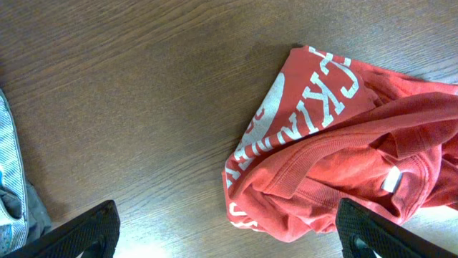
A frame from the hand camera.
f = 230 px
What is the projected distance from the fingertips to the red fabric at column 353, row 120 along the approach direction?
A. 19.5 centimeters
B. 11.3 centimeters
B.

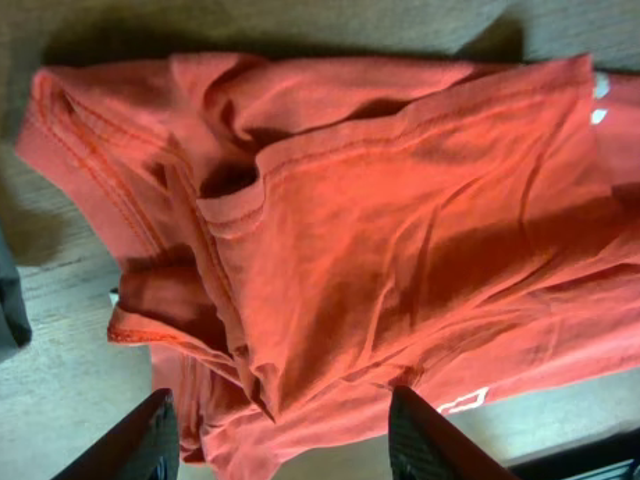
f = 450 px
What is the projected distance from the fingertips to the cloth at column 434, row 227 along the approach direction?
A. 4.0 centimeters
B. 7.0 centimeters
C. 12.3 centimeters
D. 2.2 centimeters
C.

